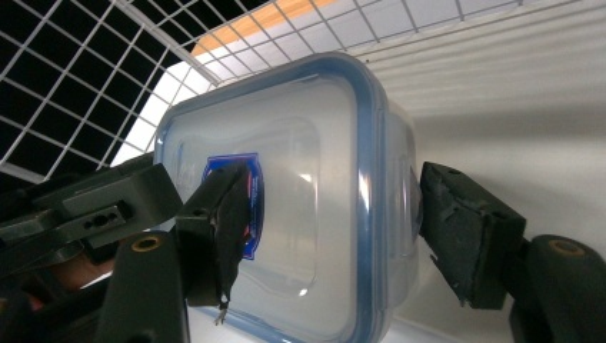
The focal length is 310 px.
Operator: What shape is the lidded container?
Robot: It is a rectangular box with rounded corners.
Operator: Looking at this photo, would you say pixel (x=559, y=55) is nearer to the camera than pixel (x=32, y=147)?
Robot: yes
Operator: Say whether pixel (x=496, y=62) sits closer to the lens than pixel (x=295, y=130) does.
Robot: no
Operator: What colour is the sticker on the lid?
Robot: Mostly blue, with some red
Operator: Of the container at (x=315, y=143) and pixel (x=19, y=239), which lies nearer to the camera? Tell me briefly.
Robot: Pretty sure it's the container at (x=315, y=143).
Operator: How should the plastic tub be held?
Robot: Grip it firmly but gently on opposite sides, without squeezing hard enough to bend the plastic.
